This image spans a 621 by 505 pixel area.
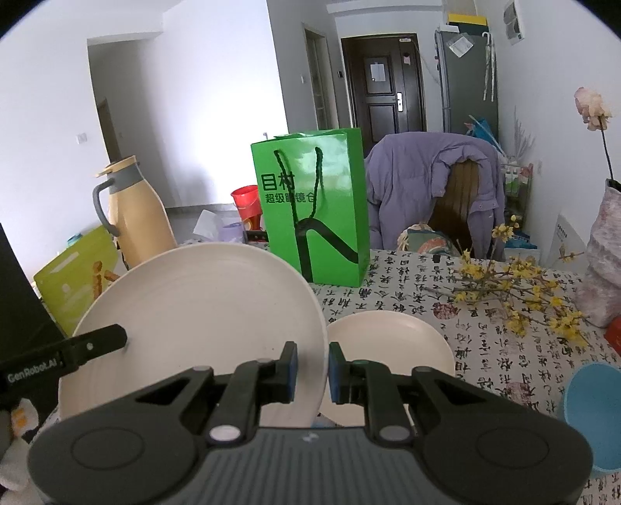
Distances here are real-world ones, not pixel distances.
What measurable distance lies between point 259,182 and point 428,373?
47.1 cm

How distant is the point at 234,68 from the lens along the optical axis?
2236 mm

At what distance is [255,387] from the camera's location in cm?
7.7

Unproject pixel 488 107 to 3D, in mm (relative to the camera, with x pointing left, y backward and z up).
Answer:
(-1712, -2026, 1676)

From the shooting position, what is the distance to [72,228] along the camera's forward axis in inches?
75.88

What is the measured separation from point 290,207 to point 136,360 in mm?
379

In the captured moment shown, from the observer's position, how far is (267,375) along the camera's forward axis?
95mm

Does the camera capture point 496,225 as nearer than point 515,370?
No

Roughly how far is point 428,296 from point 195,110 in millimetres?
3293

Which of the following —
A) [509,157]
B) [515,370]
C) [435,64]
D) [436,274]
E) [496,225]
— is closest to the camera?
[515,370]

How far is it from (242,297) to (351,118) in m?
4.847

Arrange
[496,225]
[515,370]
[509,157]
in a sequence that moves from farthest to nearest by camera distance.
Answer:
1. [509,157]
2. [496,225]
3. [515,370]

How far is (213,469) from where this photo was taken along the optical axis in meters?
0.043

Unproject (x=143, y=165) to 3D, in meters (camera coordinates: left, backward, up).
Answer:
(2.419, -3.410, 1.655)

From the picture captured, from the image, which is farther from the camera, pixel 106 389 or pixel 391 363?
pixel 391 363

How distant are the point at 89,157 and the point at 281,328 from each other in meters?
2.928

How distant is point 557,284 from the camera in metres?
0.403

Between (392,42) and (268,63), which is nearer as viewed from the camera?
(268,63)

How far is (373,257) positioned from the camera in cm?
61.4

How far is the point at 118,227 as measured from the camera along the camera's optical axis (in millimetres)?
541

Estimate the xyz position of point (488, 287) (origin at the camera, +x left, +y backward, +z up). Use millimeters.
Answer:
(-318, -450, -12)

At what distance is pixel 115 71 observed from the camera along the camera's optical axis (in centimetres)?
252.9

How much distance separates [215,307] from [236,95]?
3011 millimetres
